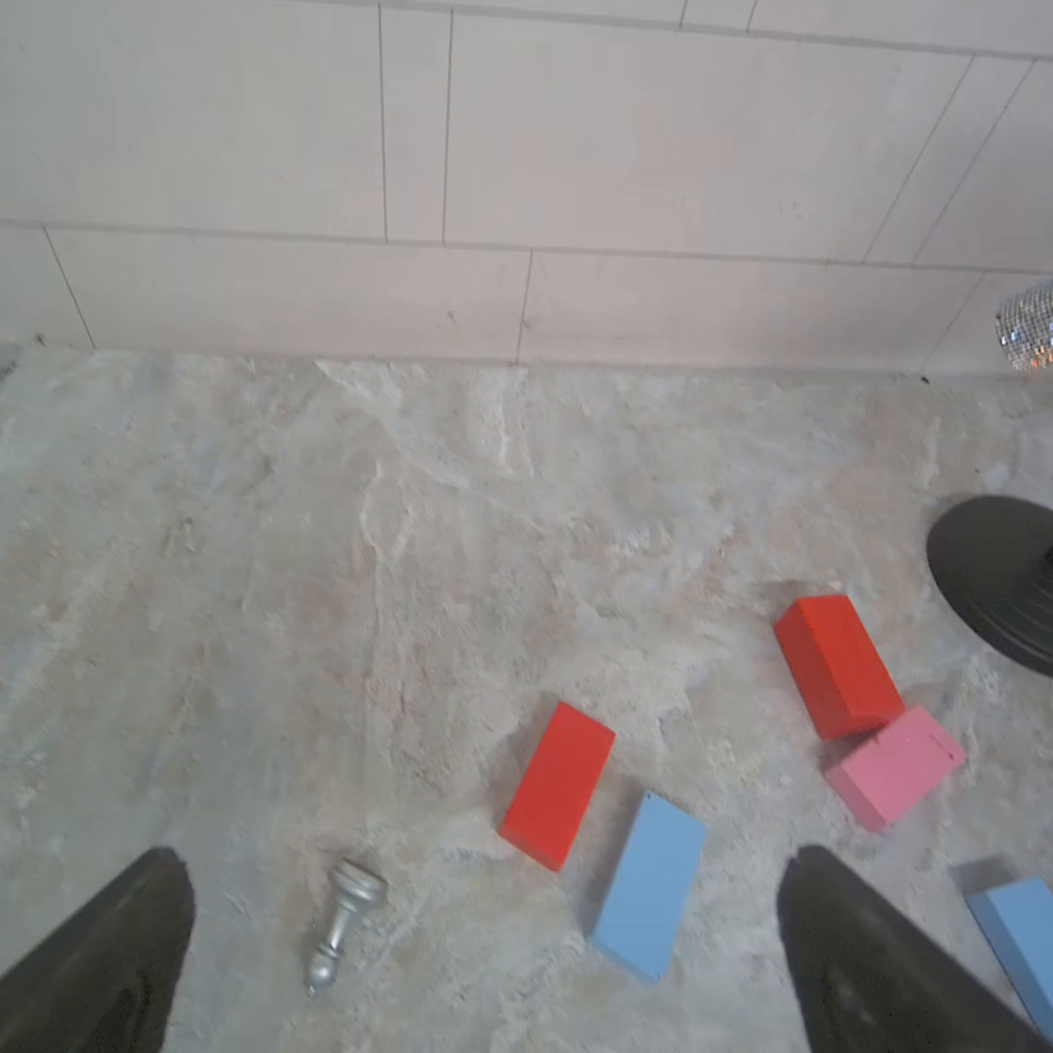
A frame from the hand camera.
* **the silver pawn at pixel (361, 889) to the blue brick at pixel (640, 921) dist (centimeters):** 11
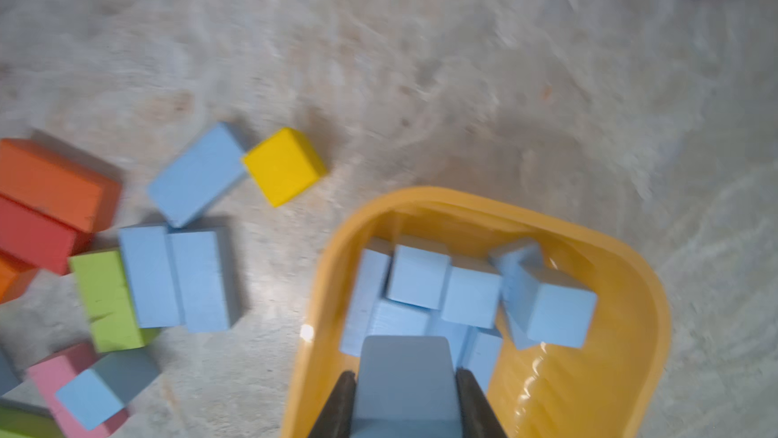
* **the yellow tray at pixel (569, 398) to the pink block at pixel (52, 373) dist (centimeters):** 33
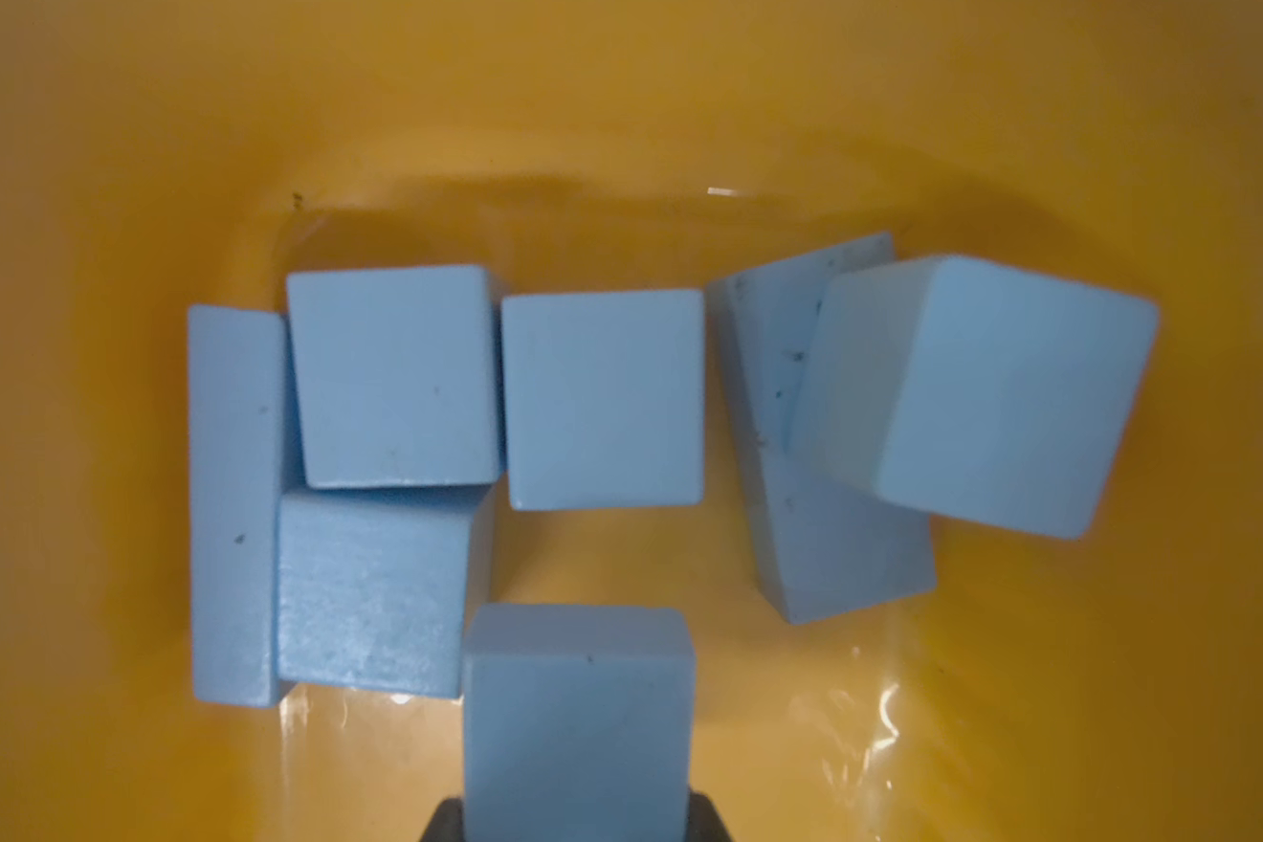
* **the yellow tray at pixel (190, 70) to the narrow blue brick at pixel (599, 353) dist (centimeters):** 6
